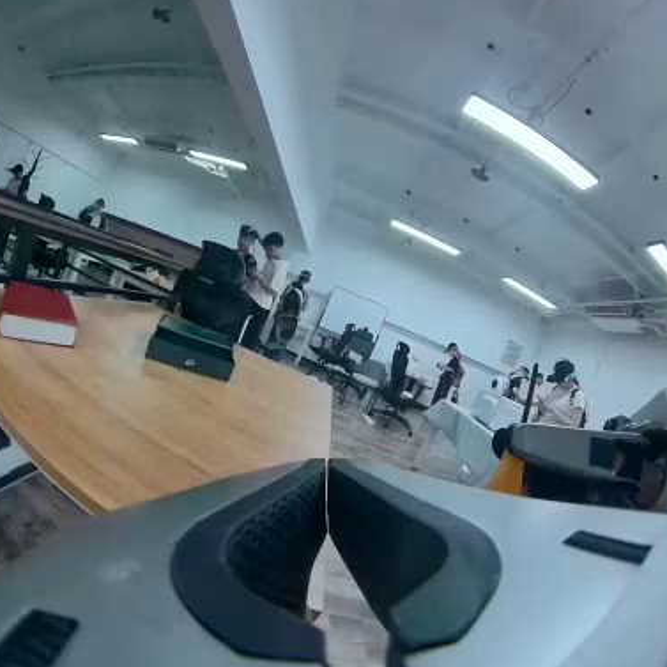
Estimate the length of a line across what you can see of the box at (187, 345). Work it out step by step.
Real size ≈ 24.8 cm
Edges: (152, 335), (232, 359)
Size in the image = √((232 - 152)² + (359 - 335)²) = 84 px
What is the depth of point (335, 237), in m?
5.044
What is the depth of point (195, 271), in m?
1.342
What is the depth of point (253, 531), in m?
0.063
